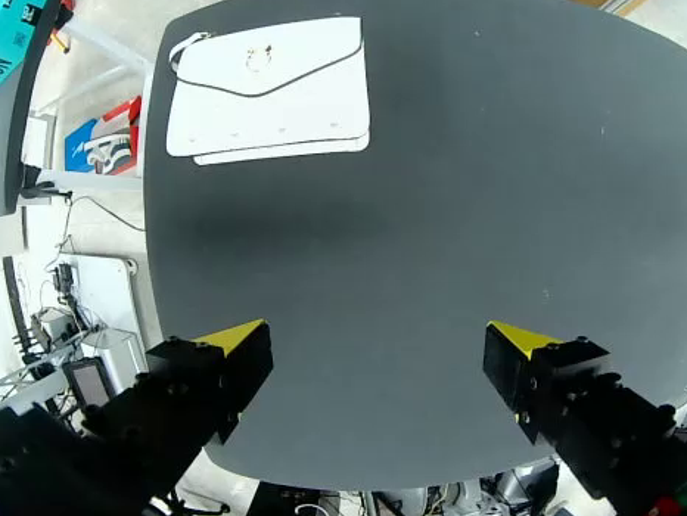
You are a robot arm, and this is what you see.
<question>Work out which of pixel (264, 72) and pixel (282, 444) is closer to the camera. Reply in plain English.</question>
<answer>Between pixel (282, 444) and pixel (264, 72), the nearer to the camera turns out to be pixel (264, 72).</answer>
<question>What's farther from the viewpoint: pixel (574, 440) or pixel (146, 177)? Reply in plain English.</question>
<answer>Checking pixel (574, 440) against pixel (146, 177), the farther from the camera turns out to be pixel (146, 177).</answer>
<question>Is pixel (313, 86) more distant from the camera than 430 millimeters?</question>
<answer>no</answer>
<question>What depth would a depth sensor at the camera report for pixel (204, 258) in millimetres? Reply in plain English.</question>
<answer>Looking through the camera, pixel (204, 258) is about 344 millimeters away.</answer>
<question>Pixel (450, 158) is how far from the camera in millimetres? Reply in plain English.</question>
<answer>The distance from the camera to pixel (450, 158) is 296 millimeters.</answer>
